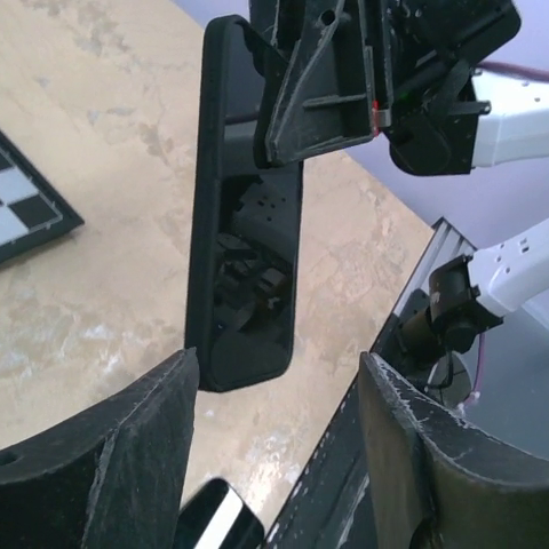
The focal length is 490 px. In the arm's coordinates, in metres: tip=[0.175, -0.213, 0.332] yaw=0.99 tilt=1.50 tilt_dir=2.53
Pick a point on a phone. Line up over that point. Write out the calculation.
Phone: pixel (240, 303)
Spot straight below the gripper: (96, 535)
Offset right in the picture ≈ -0.001 m
Offset up in the picture ≈ 0.043 m
Picture right, in the arm's axes = (cos(yaw), sin(yaw)) = (cos(0.99), sin(0.99)) = (0.549, 0.836)
Picture up, in the arm's axes = (-sin(yaw), cos(yaw)) = (-0.836, 0.549)
Move = offset right * picture right + offset up * picture up = -0.001 * (0.549, 0.836) + 0.043 * (-0.836, 0.549) = (-0.036, 0.023) m
Target = tip + move = (0.175, -0.213) + (-0.036, 0.023) = (0.139, -0.190) m
Distance to move = sqrt((-0.036)^2 + 0.023^2) = 0.043 m
Lined up already (within 0.02 m)? 0.043 >= 0.02, so no
